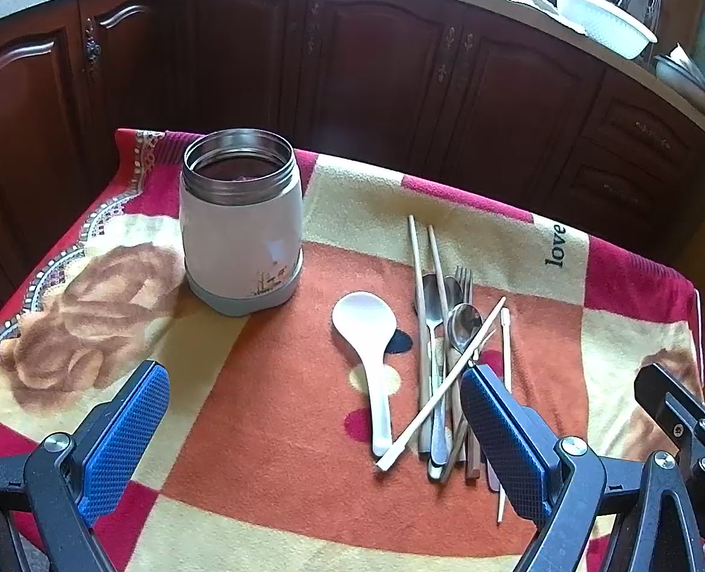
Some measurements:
> Give the 3D distance separating the canister at pixel (242, 221) and the surface at (484, 416).
Options: 7.8 inches | 16.5 inches
7.8 inches
> depth from camera for the fleecy patchwork blanket at pixel (296, 477)
Options: 9.1 inches | 17.3 inches
9.1 inches
> In three-dimensional space, how far apart are the fleecy patchwork blanket at pixel (296, 477) and the white spoon at pixel (366, 339)?
Options: 10.3 inches | 4.9 inches | 14.8 inches | 7.1 inches
4.9 inches
> Quick one: depth of the canister at pixel (242, 221)?
Options: 3.1 inches | 5.4 inches | 16.7 inches | 9.5 inches
9.5 inches
> I wonder if the white spoon at pixel (366, 339) is further away from the camera than the surface at (484, 416).
Options: Yes | No
Yes
> depth from camera for the surface at (465, 55)
Options: 31.5 inches | 58.7 inches
31.5 inches
> Please verify whether the lens is less than 7.6 inches from the surface at (355, 205).
Options: Yes | No
No
> ok so the surface at (28, 227) and the surface at (239, 485), which one is further away from the camera in this shot
Options: the surface at (28, 227) | the surface at (239, 485)
the surface at (28, 227)
